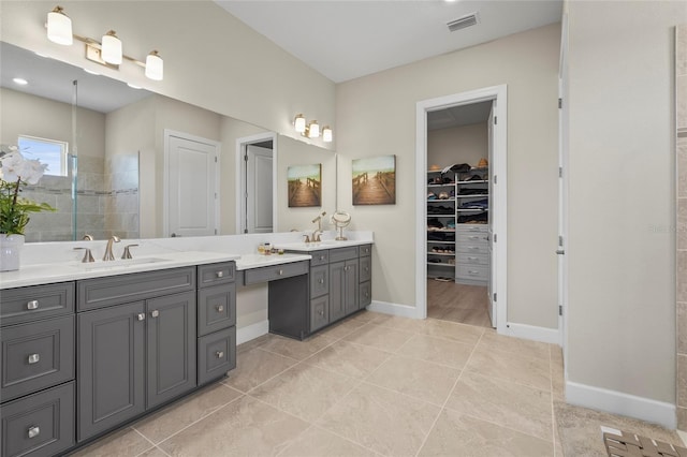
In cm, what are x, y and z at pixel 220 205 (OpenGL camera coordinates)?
(-104, 20, -273)

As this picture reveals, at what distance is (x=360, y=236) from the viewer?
4.04 metres

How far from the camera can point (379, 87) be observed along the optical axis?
3920 mm

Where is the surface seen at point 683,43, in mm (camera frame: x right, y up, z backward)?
(1775, 968, -1689)

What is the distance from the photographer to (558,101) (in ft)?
9.54

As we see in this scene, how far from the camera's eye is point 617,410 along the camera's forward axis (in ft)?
6.04

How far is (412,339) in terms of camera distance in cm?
303

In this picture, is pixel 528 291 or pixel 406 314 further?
pixel 406 314

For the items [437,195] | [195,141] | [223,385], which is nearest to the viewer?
[223,385]

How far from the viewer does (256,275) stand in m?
2.48

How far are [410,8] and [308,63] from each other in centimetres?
138

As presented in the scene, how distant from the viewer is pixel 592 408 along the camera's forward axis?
1.91 metres

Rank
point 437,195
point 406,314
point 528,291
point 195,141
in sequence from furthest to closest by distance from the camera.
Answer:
point 437,195
point 406,314
point 528,291
point 195,141

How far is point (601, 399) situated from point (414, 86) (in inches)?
128

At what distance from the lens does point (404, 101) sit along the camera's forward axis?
12.3 ft

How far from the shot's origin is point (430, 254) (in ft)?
20.6

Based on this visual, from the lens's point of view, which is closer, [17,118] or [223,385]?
[17,118]

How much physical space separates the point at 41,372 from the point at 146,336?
0.43 meters

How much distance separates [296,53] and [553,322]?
12.2 ft

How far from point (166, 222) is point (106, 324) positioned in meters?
0.94

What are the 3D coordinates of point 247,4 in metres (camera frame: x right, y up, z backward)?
(-0.80, 1.87, -2.71)

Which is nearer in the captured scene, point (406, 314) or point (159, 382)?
point (159, 382)

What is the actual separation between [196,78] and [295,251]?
64.8 inches
